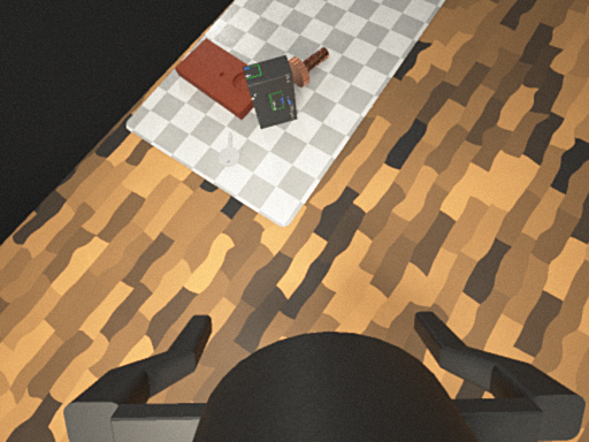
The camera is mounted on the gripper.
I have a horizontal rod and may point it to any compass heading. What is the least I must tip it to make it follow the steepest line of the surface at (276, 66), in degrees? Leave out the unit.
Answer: 0
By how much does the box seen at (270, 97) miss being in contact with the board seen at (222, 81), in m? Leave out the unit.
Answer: 0.008
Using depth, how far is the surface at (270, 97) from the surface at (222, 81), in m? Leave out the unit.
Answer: 0.106
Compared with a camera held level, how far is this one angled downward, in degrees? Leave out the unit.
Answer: 73
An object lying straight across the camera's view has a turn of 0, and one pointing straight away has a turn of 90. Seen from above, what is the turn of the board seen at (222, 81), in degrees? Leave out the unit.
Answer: 40
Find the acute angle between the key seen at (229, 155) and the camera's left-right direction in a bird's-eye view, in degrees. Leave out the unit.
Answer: 90
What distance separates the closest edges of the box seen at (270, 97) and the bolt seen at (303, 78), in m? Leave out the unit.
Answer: 0.023
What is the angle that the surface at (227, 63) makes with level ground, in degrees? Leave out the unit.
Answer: 0
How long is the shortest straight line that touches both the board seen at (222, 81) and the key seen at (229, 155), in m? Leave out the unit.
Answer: 0.023
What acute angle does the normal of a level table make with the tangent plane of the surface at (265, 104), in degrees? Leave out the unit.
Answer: 0
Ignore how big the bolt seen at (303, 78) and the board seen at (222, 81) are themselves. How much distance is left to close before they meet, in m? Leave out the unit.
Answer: 0.027
